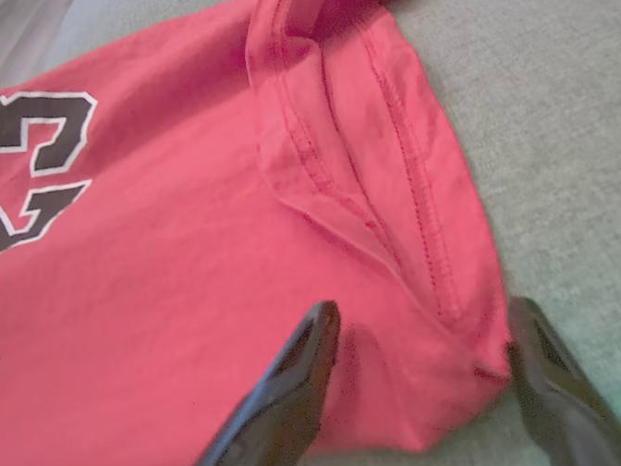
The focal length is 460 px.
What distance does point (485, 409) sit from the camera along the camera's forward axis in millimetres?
83

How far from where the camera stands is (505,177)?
4.61 inches

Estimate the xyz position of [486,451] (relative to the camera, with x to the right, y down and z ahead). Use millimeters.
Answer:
(33, 42, 79)

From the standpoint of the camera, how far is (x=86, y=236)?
0.520 feet

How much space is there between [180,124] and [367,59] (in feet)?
0.29

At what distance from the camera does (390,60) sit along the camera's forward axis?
0.16m

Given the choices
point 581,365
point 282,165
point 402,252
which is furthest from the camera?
point 282,165

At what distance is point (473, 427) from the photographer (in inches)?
3.26

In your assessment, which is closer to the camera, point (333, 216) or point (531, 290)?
point (531, 290)

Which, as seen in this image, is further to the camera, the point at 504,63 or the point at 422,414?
the point at 504,63

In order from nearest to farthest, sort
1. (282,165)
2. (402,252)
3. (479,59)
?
(402,252) → (282,165) → (479,59)

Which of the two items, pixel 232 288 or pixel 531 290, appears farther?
pixel 232 288

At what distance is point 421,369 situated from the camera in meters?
0.09

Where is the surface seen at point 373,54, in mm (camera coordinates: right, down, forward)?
(24, -66, 175)

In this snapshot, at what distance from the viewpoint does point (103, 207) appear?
18.2cm

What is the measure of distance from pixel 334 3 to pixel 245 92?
0.187 feet

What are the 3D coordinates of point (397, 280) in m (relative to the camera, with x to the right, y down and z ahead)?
(0.020, 0.011, 0.103)

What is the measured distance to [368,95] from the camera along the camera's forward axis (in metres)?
0.16

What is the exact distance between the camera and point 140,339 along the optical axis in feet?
0.44

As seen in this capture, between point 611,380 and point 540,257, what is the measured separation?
0.106 feet

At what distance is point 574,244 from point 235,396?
8.7 cm

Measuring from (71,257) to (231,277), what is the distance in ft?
0.18

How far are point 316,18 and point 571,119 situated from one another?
0.13 metres
